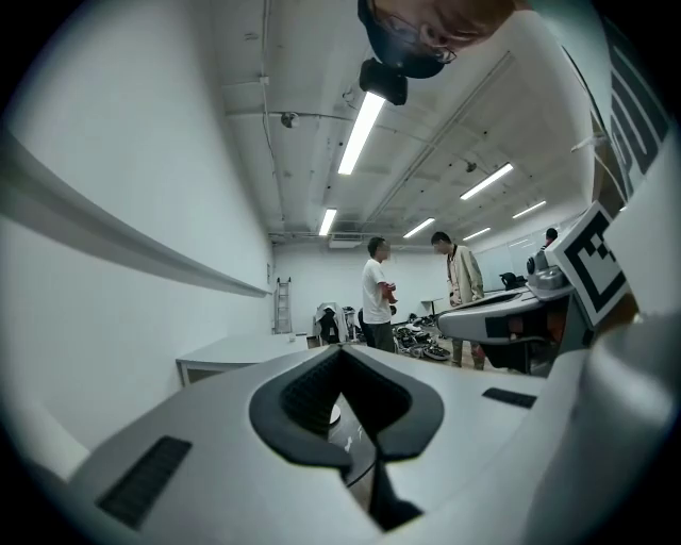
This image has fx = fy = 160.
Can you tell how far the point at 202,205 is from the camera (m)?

About 1.085 m from the camera.

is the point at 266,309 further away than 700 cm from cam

no

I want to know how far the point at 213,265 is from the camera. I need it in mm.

Roughly 1296 mm.

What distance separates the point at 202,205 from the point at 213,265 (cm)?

Roughly 55.1 cm.

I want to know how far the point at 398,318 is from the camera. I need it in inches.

Estimated at 198.3 in.

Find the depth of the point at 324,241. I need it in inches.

Maybe 203.1 in.

